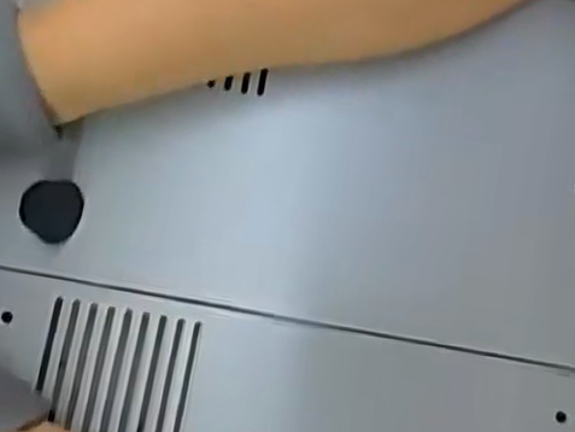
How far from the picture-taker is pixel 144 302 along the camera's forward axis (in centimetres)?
33.1

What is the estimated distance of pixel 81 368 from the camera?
1.059ft

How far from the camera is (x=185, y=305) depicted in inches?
13.06

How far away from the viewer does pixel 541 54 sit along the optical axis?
356 millimetres

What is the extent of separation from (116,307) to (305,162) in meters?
0.099

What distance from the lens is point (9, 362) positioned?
328mm

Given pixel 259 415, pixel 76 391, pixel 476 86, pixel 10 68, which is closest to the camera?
pixel 10 68

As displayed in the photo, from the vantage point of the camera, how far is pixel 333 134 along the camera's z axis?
35.9 centimetres

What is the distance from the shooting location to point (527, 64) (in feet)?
1.166

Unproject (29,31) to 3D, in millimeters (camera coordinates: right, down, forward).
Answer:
(-89, -64, 291)

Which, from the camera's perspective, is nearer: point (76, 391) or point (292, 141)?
point (76, 391)

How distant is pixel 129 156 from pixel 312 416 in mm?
233

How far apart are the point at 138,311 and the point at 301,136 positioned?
100 millimetres

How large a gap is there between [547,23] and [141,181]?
18.4 cm

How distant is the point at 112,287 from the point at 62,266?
2.3cm

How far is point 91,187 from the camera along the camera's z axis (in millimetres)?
341

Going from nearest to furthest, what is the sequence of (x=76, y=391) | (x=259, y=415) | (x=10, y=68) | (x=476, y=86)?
1. (x=10, y=68)
2. (x=76, y=391)
3. (x=476, y=86)
4. (x=259, y=415)

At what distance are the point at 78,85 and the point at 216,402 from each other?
0.253 meters

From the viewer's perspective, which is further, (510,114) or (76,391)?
(510,114)

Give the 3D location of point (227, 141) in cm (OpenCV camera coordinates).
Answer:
(-2.5, -3.1, 35.3)

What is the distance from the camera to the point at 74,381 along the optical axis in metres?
0.321

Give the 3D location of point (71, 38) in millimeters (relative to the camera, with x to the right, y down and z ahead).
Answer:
(-75, -62, 291)

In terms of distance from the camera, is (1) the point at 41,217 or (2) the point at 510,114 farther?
(2) the point at 510,114
